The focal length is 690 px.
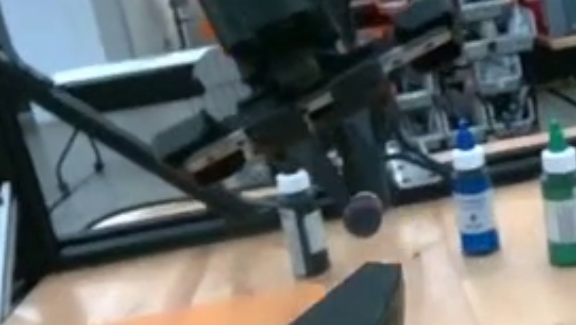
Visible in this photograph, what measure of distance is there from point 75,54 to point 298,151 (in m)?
4.773

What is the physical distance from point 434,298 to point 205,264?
0.271 m

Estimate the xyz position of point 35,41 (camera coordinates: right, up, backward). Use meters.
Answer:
(-1.609, 0.794, -4.908)

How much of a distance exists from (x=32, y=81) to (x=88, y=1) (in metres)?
4.329

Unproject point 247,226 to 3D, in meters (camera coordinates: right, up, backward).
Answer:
(-0.040, -0.069, -0.769)

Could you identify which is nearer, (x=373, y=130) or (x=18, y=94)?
(x=373, y=130)

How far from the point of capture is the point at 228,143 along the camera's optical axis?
410mm

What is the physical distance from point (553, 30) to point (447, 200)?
164.2 cm

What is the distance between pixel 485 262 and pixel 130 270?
371 millimetres

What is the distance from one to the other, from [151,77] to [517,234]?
136.99 inches

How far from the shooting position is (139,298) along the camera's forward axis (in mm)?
672

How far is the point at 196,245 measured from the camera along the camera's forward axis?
2.549 ft

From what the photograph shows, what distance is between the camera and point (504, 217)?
644 millimetres

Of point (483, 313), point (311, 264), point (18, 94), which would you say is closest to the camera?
point (483, 313)

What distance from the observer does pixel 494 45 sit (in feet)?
6.938

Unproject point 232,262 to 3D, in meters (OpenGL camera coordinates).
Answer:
(-0.051, -0.099, -0.705)

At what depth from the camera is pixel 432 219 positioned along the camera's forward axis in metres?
0.682

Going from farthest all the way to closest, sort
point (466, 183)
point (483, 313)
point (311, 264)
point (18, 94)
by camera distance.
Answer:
point (18, 94) > point (311, 264) > point (466, 183) > point (483, 313)

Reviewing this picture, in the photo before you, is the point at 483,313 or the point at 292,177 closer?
the point at 483,313

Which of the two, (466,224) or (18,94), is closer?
(466,224)

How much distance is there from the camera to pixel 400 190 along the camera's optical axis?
2.441 feet

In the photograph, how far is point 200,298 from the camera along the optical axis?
63.7 centimetres

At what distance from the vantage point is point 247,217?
76.7 cm
